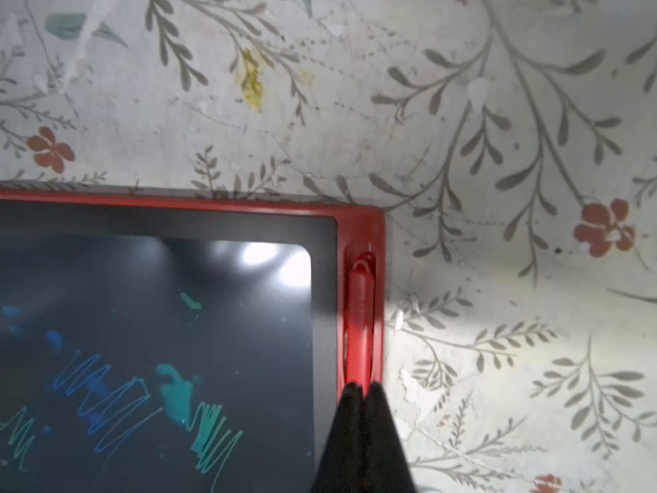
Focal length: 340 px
What distance along the pointing axis separates the jaws from the tablet at (135, 346)? Write numbers in words.
Three centimetres
side-to-side offset of the tablet at (135, 346) from fingertips
Write numbers in words.
Nine centimetres to the left
